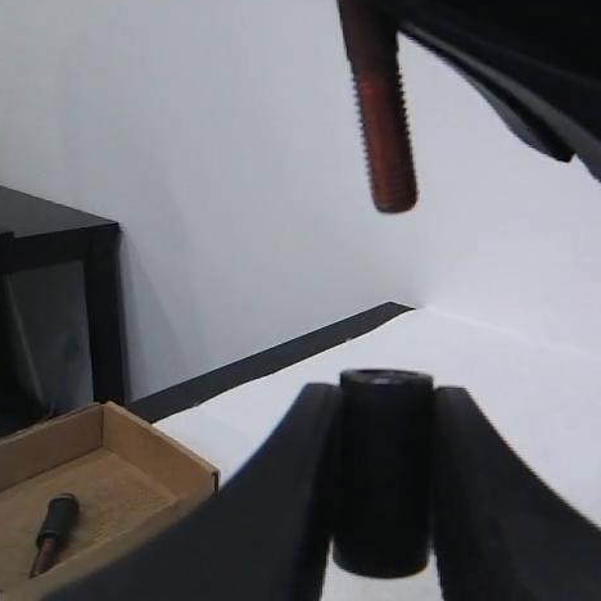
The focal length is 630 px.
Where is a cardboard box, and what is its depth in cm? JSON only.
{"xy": [158, 453], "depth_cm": 50.1}
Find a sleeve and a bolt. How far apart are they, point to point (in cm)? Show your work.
Sleeve: pixel (384, 473), depth ≈ 10.6 cm
Bolt: pixel (378, 113), depth ≈ 12.3 cm
Offset across the image ≈ 6.4 cm
Depth offset = 12.3 - 10.6 = 1.7 cm
Total distance = √(offset across the image² + depth offset²) = √(6.4² + 1.7²) = 6.6 cm
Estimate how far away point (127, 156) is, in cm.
131.7
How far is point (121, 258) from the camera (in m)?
1.425
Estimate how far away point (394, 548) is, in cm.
10.6
